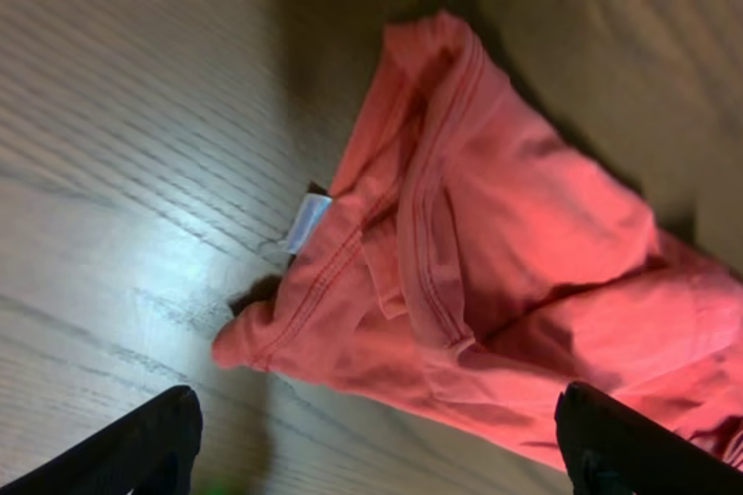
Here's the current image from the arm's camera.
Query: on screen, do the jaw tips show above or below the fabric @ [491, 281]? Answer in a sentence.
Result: The jaw tips appear below the fabric @ [491, 281] in the photo.
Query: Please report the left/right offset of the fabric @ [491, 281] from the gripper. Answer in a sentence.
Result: The lateral move that lines the hand up with the fabric @ [491, 281] is 6 cm right.
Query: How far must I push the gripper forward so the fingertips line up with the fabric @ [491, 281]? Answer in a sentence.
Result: Moving straight along its axis, the tool tip reaches the level of the fabric @ [491, 281] after 14 cm.
